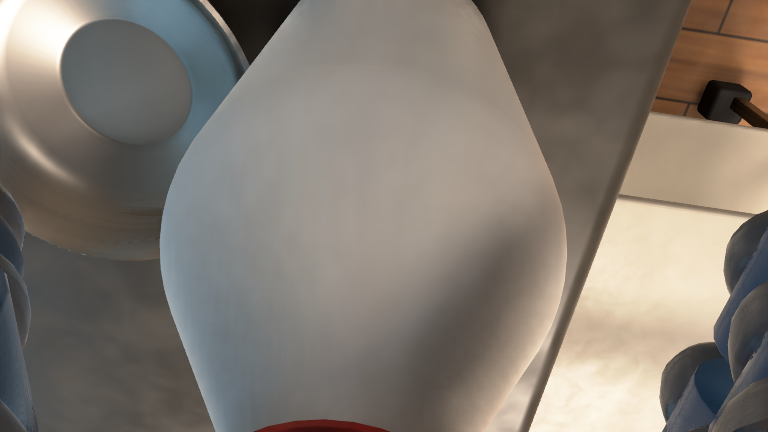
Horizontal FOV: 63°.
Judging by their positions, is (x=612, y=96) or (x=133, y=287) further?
(x=133, y=287)

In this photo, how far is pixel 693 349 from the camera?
12.0 centimetres

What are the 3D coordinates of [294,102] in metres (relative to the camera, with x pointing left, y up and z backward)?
(0.020, 0.025, -0.137)

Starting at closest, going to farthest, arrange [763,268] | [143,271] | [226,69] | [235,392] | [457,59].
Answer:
1. [763,268]
2. [235,392]
3. [457,59]
4. [226,69]
5. [143,271]

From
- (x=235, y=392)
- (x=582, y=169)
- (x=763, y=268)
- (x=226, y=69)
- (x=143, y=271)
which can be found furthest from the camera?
(x=143, y=271)

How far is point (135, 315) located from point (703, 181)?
3.183 ft

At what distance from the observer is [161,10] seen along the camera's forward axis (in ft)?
0.970

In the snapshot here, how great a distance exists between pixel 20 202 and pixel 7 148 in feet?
0.095

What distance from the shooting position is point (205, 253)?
0.131 meters

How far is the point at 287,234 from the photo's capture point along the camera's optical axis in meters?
0.120

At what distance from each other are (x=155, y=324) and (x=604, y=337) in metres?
0.606

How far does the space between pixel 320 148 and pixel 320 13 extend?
0.300ft

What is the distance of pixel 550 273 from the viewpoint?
0.146m

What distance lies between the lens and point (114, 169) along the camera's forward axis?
340 mm

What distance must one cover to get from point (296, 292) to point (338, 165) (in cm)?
2.8

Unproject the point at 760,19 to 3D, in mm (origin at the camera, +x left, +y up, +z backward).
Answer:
(-712, 371, -1178)

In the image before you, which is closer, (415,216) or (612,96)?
(415,216)

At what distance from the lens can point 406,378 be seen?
0.353 feet

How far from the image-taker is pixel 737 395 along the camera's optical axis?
7.1 cm

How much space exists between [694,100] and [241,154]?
132.4cm

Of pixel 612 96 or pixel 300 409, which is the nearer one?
pixel 300 409

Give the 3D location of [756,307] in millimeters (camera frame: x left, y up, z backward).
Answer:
(-51, -12, -85)

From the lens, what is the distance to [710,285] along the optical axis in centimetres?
77.0
